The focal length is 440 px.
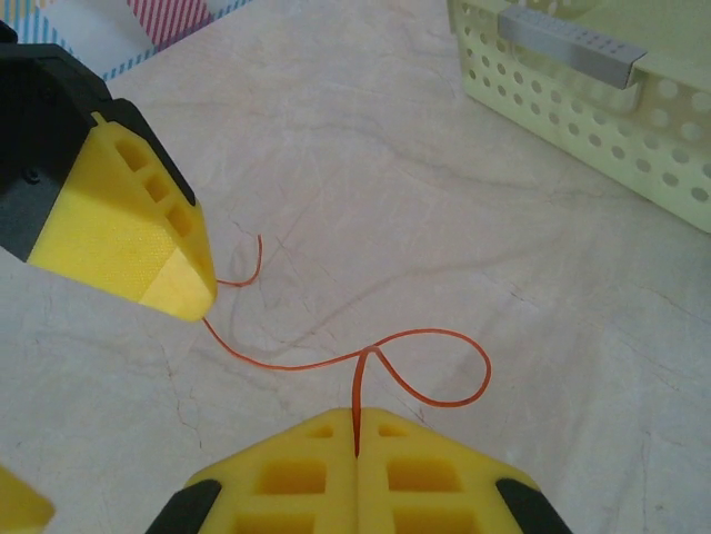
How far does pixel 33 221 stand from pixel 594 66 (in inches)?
9.15

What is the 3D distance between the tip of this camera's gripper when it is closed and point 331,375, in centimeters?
13.6

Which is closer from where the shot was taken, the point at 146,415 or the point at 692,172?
the point at 692,172

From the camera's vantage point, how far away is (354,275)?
0.259 m

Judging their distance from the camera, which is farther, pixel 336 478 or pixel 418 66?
pixel 418 66

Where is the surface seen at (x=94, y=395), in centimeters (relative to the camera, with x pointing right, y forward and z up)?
(-15.2, 25.8, -7.6)

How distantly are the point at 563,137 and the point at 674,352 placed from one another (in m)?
0.135

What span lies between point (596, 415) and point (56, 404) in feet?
0.965

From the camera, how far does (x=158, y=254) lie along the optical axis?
13.6 cm

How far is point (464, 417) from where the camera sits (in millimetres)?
198

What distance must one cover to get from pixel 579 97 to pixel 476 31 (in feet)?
0.262

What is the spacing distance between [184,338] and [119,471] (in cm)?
7.7

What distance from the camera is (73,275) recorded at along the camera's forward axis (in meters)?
0.145

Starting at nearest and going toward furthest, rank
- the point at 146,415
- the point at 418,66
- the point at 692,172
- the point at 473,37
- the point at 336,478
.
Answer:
1. the point at 336,478
2. the point at 692,172
3. the point at 146,415
4. the point at 473,37
5. the point at 418,66

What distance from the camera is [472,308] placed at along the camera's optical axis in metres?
0.228

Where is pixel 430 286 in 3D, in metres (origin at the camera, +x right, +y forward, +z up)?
(0.044, 0.242, -0.010)

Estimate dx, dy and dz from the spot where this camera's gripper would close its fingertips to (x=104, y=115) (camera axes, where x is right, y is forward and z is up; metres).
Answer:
(-0.074, 0.036, 0.081)

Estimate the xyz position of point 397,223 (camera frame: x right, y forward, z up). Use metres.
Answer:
(0.029, 0.273, 0.028)

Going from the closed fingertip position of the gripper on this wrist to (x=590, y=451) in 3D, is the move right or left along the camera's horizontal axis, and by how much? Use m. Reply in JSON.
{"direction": "right", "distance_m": 0.097}

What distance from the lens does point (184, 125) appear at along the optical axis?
0.408m

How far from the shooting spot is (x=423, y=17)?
0.407 m

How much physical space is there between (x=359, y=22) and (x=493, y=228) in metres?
0.296

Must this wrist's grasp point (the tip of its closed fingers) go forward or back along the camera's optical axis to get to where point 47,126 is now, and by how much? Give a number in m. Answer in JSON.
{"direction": "forward", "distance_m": 0.030}

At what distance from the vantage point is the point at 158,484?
21.7cm

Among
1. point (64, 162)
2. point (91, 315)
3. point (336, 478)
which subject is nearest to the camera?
point (336, 478)

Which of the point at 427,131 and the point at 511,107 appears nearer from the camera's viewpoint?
the point at 511,107

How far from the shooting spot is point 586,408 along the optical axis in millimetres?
187
